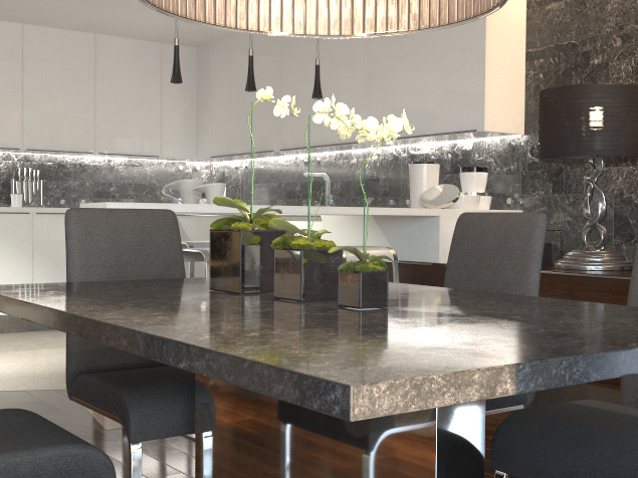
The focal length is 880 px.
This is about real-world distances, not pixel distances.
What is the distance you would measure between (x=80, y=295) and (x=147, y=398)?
0.43 meters

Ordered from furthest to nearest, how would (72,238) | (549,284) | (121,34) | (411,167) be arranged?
1. (121,34)
2. (411,167)
3. (549,284)
4. (72,238)

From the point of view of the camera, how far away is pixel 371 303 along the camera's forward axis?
1763mm

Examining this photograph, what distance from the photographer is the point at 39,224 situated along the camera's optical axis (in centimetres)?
716

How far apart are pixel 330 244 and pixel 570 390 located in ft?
9.19

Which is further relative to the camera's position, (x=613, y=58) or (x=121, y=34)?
(x=121, y=34)

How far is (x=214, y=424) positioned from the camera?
7.10 ft

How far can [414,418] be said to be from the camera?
5.13ft

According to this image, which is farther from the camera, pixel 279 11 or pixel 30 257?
pixel 30 257

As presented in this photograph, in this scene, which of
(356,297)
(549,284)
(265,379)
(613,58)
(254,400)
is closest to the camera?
(265,379)

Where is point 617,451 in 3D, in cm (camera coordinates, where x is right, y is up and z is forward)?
(61, -44, 179)

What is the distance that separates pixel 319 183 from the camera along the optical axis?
7.20 m

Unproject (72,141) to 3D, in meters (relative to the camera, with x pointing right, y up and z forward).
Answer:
(-2.08, 0.83, 7.56)

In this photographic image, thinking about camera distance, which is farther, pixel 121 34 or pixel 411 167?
pixel 121 34

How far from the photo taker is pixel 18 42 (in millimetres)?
7282

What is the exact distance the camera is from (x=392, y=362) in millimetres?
1114

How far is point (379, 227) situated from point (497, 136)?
949mm

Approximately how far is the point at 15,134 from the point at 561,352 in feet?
22.2

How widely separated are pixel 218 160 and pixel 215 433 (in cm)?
626

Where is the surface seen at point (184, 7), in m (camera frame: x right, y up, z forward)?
(-0.31, 0.53, 2.04)

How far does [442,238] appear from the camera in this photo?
506cm

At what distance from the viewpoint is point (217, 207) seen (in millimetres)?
4220

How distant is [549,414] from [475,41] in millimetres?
3650
